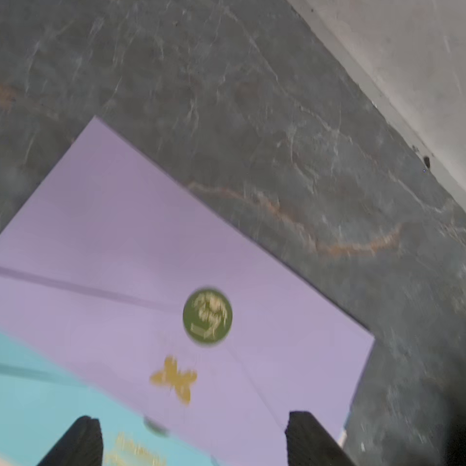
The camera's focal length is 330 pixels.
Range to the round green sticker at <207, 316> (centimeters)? Depth: 19.0 cm.
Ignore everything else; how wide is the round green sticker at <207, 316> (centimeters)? About 3.0 cm, judging by the image.
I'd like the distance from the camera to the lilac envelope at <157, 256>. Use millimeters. It's 184 mm away.
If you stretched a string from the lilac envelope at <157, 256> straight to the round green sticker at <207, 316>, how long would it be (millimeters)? ~44 mm
